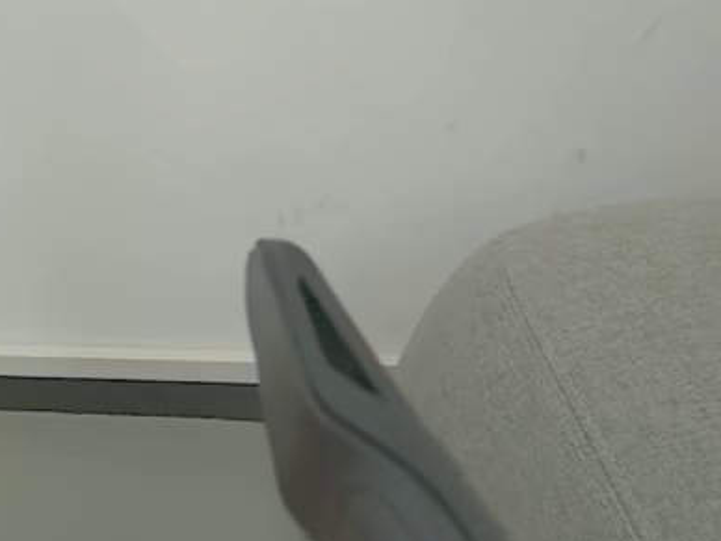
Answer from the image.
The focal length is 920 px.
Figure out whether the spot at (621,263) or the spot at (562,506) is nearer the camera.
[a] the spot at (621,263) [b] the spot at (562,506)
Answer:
[b] the spot at (562,506)
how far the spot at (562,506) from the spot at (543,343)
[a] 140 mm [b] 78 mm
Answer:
[b] 78 mm
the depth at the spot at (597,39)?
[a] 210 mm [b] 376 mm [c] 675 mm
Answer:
[c] 675 mm
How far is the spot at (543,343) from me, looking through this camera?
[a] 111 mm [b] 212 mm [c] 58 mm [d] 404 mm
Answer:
[d] 404 mm
